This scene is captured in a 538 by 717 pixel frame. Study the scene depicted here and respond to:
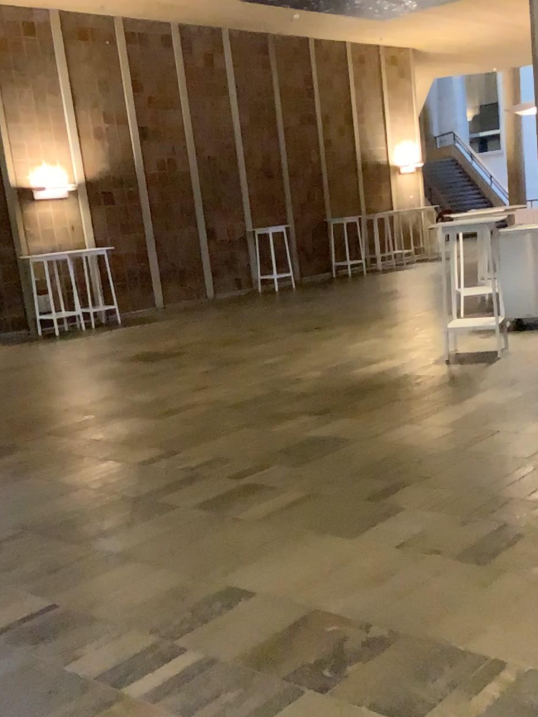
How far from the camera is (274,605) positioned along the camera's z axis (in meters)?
3.36

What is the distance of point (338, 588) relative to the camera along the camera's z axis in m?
3.44

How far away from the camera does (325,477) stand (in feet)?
15.9

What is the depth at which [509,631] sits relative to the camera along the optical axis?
2.93 metres

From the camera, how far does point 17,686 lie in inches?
117

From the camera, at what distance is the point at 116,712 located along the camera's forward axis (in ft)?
8.98

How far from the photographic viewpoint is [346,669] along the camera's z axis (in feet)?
9.25

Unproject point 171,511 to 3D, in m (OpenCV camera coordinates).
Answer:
(-0.49, 0.77, 4.56)

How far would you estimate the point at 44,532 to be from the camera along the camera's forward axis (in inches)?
175

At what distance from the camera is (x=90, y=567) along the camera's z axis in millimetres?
3941

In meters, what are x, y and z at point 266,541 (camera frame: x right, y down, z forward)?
(-0.01, 0.82, 4.02)
